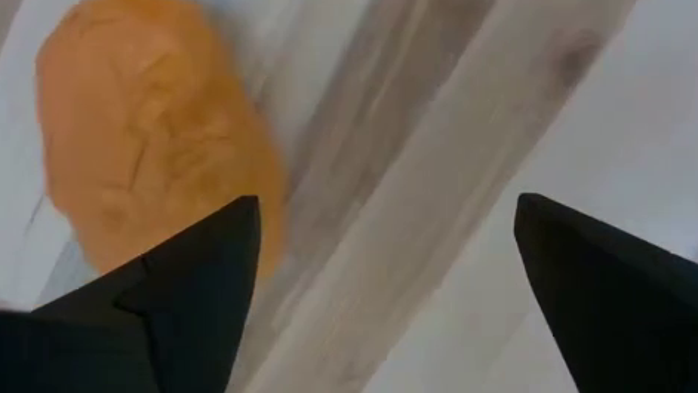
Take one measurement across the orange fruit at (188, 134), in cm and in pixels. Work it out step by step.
True span ≈ 5.9 cm
Edge pixels: (42, 134), (271, 134)
Span in pixels = 271 - 42 = 229 px
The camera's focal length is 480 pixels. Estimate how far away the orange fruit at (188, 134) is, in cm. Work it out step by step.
Depth = focal length * true span / span in pixels = 480 * 5.9 / 229 = 12.4 cm
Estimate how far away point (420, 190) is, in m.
0.180
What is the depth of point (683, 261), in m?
0.072
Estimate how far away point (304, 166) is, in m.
0.174
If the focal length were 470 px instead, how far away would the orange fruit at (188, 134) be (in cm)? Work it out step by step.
Depth = focal length * true span / span in pixels = 470 * 5.9 / 229 = 12.1 cm
